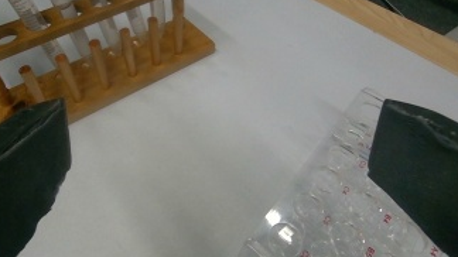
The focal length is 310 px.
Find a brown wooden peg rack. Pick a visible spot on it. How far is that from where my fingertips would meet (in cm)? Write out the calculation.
Where the fingertips would meet: pixel (211, 110), depth ≈ 11.2 cm
Brown wooden peg rack: pixel (94, 85), depth ≈ 31.4 cm
Ahead = object depth - fingertip depth = 31.4 - 11.2 = 20.2 cm
Right of the fingertips ≈ -10.4 cm
Down from the fingertips ≈ -1.4 cm
Straight-line distance = √(ahead² + right² + down²) = √(20.2² + (-10.4)² + (-1.4)²) = 22.8 cm
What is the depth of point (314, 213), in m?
0.175
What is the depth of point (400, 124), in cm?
7.6
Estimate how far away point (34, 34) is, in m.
0.259
